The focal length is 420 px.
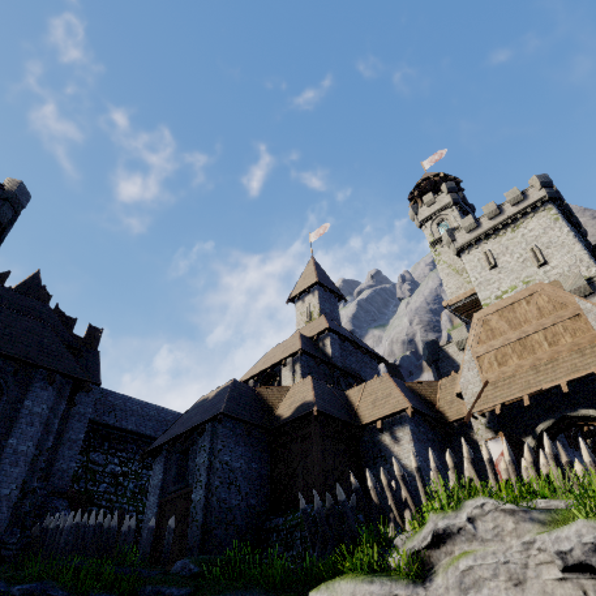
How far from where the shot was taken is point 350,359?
102ft

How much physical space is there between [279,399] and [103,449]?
1566cm

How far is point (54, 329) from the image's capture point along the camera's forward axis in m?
21.9

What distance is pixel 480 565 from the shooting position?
8.22m

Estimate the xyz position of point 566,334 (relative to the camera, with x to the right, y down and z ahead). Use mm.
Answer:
(10202, 1324, 16358)

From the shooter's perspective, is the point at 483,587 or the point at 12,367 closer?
the point at 483,587

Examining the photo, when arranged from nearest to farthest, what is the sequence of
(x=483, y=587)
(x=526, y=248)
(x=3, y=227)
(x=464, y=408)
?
(x=483, y=587)
(x=464, y=408)
(x=3, y=227)
(x=526, y=248)

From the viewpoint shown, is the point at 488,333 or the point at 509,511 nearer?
the point at 509,511

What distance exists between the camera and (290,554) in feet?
54.3

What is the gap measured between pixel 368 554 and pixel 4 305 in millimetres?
18814

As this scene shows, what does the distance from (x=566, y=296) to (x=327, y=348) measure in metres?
15.9

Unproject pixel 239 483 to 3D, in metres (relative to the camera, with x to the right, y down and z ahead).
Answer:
(-2.58, 7.99, 18.70)

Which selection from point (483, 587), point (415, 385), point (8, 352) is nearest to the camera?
point (483, 587)

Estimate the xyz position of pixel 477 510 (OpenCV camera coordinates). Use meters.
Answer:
(3.58, 4.20, 8.76)

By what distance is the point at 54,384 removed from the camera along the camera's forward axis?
17554 mm

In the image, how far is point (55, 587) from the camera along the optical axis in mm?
10885

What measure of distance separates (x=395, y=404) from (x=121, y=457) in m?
21.6

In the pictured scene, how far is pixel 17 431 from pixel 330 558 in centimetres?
1249

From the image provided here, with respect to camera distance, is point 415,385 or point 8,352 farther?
point 415,385

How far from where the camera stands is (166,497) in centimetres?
2002

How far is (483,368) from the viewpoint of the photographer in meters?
18.2

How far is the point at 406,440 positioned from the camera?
1932 centimetres

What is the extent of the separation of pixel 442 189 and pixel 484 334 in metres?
41.3
